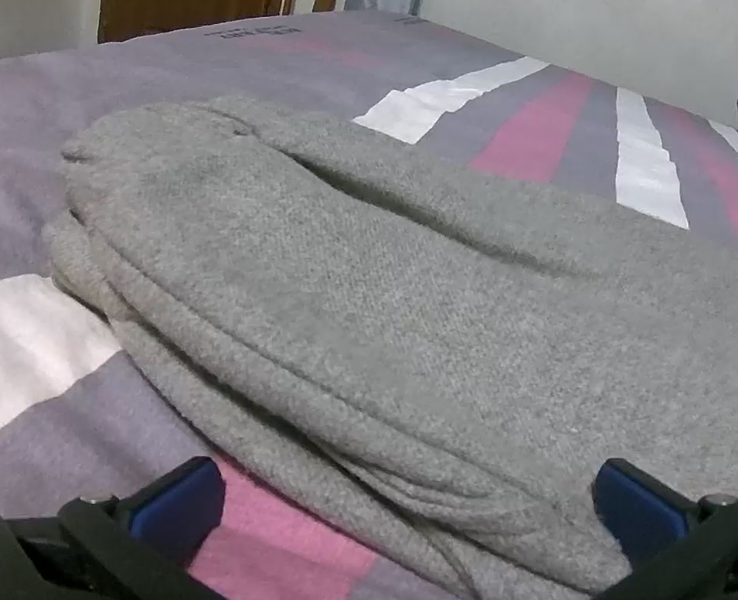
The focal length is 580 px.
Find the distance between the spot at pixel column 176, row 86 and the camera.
0.41m
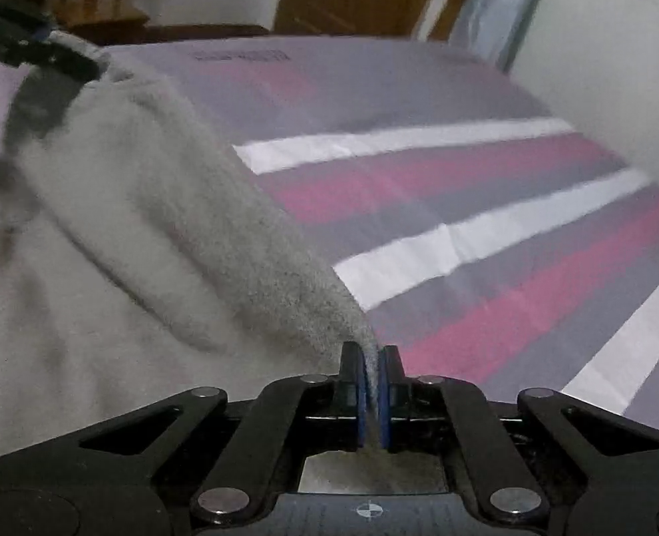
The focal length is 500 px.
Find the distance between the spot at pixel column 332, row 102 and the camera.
0.71m
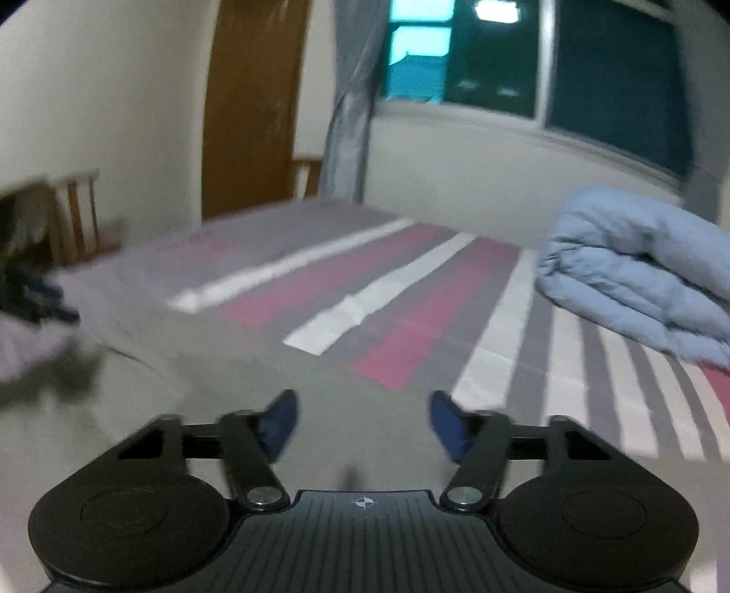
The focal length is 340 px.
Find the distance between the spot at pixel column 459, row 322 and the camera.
0.50m
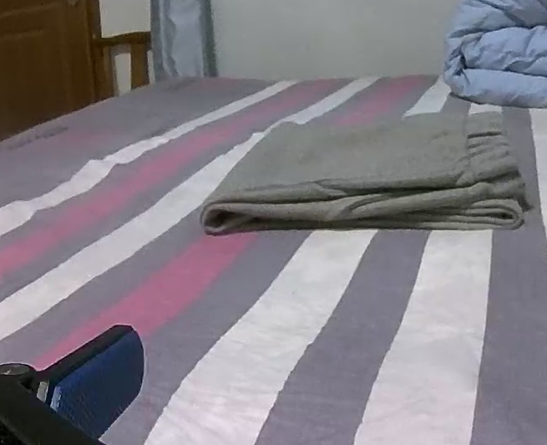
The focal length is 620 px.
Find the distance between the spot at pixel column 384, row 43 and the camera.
1.91m
